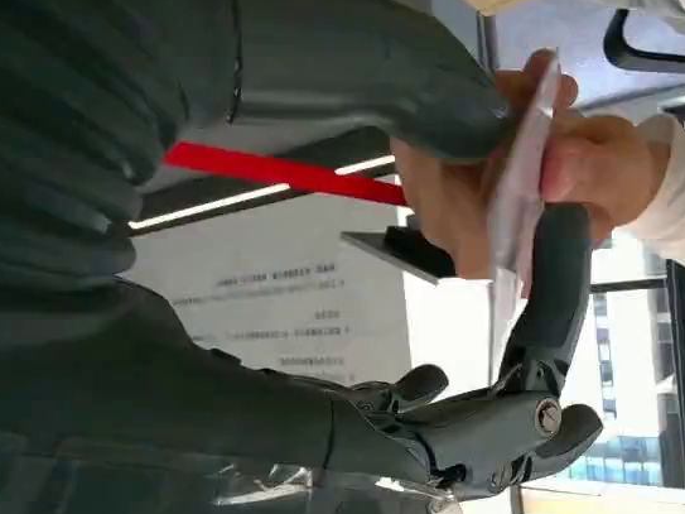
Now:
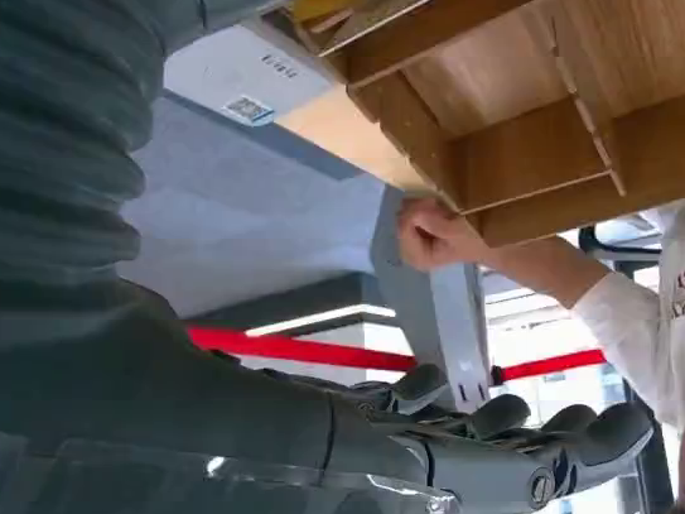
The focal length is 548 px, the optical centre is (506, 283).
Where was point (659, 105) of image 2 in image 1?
out of view
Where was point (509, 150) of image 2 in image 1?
out of view
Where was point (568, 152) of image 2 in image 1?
out of view
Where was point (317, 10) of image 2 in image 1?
out of view
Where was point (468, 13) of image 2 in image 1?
out of view
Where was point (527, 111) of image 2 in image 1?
out of view
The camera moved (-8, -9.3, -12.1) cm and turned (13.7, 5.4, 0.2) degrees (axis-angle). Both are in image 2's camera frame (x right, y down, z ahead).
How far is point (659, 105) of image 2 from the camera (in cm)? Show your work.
Match in image 1: out of view, so can't triangulate
Estimated depth: about 31.8 cm
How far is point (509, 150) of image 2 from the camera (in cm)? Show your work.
Match in image 1: out of view, so can't triangulate
Estimated depth: about 32.9 cm
